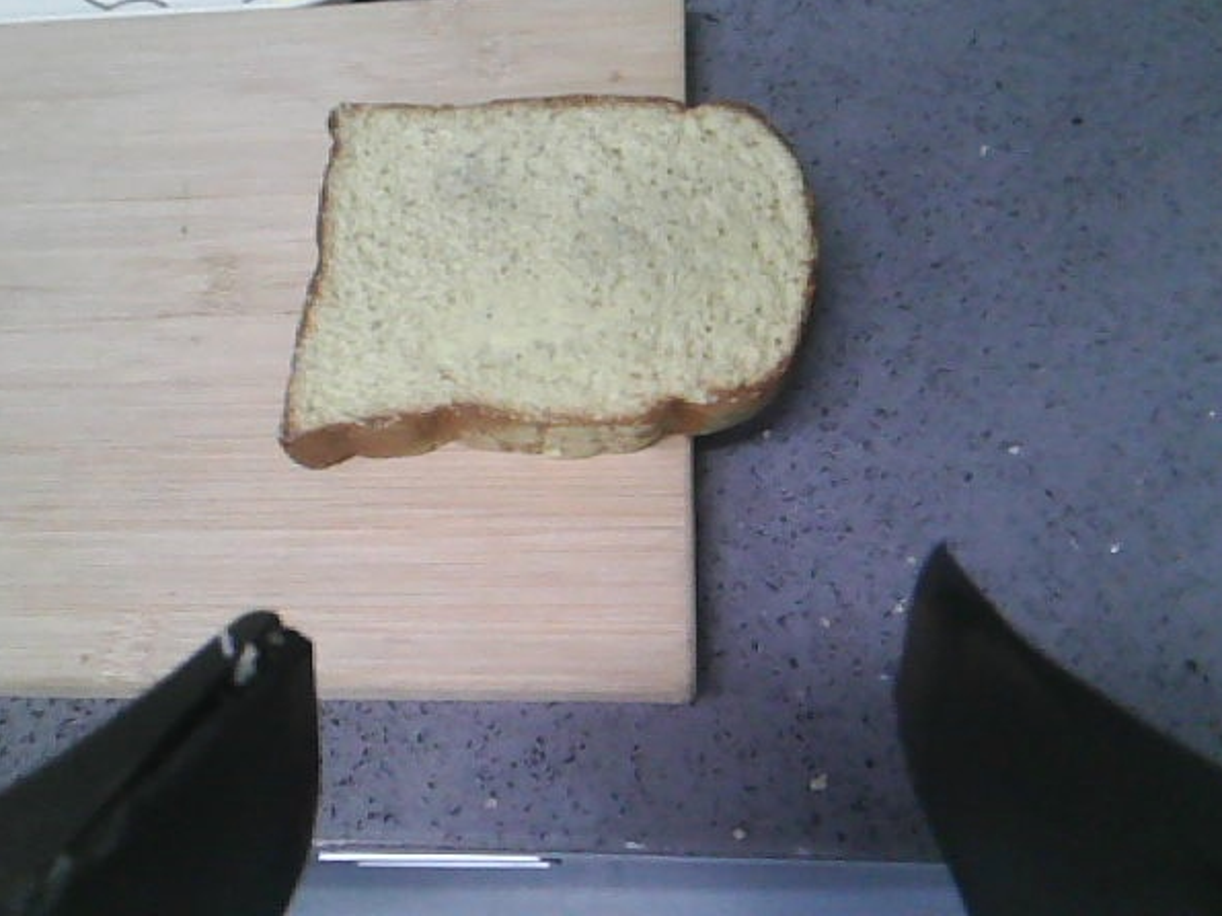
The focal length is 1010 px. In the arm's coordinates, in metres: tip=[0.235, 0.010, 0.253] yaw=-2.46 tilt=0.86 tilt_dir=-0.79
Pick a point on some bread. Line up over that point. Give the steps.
Bread: at (569, 278)
Spot straight below the gripper: (671, 818)
Offset right in the picture ~ -0.019 m
Offset up in the picture ~ 0.134 m
Picture right, in the arm's axes = (cos(yaw), sin(yaw)) = (cos(-2.46), sin(-2.46)) = (-0.777, -0.630)
Picture up, in the arm's axes = (-sin(yaw), cos(yaw)) = (0.630, -0.777)
Move = offset right * picture right + offset up * picture up = -0.019 * (-0.777, -0.630) + 0.134 * (0.630, -0.777) = (0.099, -0.092) m
New position = tip + move = (0.235, 0.010) + (0.099, -0.092) = (0.334, -0.082) m
Distance to move = sqrt(0.099**2 + (-0.092)**2) = 0.135 m
Lined up before the move (within 0.02 m)? 0.135 >= 0.02, so no
